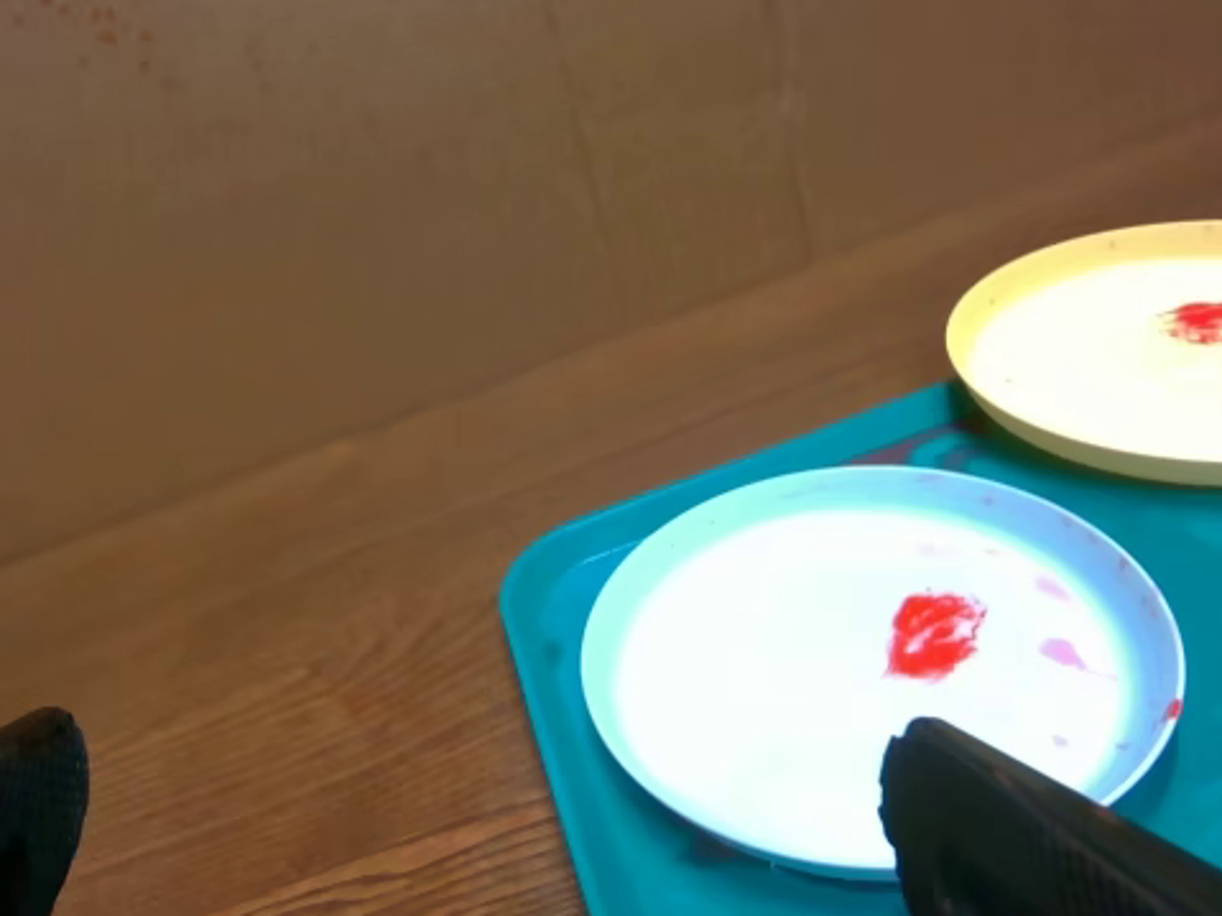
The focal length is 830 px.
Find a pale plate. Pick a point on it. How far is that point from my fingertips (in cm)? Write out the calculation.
Where the fingertips would meet: at (482, 754), depth ≈ 9.5 cm
Pale plate: at (748, 702), depth ≈ 29.4 cm
Forward = object depth - fingertip depth = 29.4 - 9.5 = 19.9 cm
Right of the fingertips ≈ 9.3 cm
Down from the fingertips ≈ 5.2 cm
Total distance = √(forward² + right² + down²) = √(19.9² + 9.3² + 5.2²) = 22.6 cm
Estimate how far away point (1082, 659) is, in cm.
26.4
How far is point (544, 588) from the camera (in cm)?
38.4
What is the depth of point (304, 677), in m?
0.39
